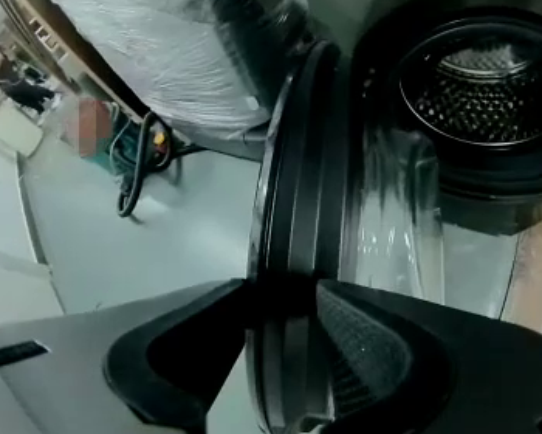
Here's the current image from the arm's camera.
Operator: What's the spatial distance between the point at x=479, y=219 and the drum at x=500, y=84? Use inches. No need to be exact. Tell me briefly.
Robot: The distance separating the point at x=479, y=219 and the drum at x=500, y=84 is roughly 16 inches.
Operator: What's the spatial distance between the point at x=174, y=96 and the point at x=487, y=245? Use inches. No need to be exact. Tell me briefly.
Robot: The distance separating the point at x=174, y=96 and the point at x=487, y=245 is roughly 46 inches.
Operator: What's the spatial distance between the point at x=101, y=188 and the point at x=195, y=157? Use inches. No need to be exact. Tell me briefly.
Robot: The distance separating the point at x=101, y=188 and the point at x=195, y=157 is roughly 30 inches.
Operator: What's the spatial distance between the point at x=133, y=203 and the point at x=126, y=92? Use inches. No need to be exact. Tell me briefly.
Robot: The distance separating the point at x=133, y=203 and the point at x=126, y=92 is roughly 28 inches.
